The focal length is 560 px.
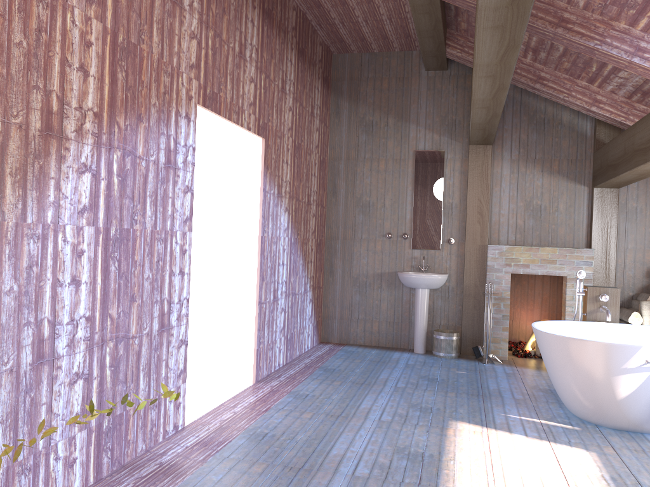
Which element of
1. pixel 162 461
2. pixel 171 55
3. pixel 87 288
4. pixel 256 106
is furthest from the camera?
pixel 256 106

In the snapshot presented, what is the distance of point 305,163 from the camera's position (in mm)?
6133

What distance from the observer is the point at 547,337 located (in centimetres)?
416

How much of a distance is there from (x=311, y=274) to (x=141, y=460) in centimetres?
364

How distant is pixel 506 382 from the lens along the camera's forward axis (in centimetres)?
533

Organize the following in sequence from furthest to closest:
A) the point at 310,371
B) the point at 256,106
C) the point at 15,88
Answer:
the point at 310,371 → the point at 256,106 → the point at 15,88

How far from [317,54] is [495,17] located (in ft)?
12.3

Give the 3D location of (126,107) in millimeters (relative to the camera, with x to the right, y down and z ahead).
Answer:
(-1054, -721, 2980)

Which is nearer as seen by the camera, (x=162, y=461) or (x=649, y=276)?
(x=162, y=461)

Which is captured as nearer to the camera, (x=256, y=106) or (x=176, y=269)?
(x=176, y=269)

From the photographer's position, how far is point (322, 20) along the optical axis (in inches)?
237

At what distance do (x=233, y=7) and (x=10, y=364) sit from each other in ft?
9.93

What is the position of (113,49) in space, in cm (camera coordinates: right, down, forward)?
(-108, -99, 286)

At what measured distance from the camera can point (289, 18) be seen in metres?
5.46

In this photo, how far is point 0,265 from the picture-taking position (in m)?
2.23

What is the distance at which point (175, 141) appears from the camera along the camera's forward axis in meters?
3.48

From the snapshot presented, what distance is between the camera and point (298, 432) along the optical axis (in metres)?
3.70

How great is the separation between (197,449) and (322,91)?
15.0 feet

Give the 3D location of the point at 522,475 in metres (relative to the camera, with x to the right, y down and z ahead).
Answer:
(1.10, 1.29, 3.13)

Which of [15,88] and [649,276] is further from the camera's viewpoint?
[649,276]

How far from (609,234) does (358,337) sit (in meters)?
3.10

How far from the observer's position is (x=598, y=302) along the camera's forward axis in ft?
16.3

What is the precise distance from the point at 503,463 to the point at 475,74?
8.33ft
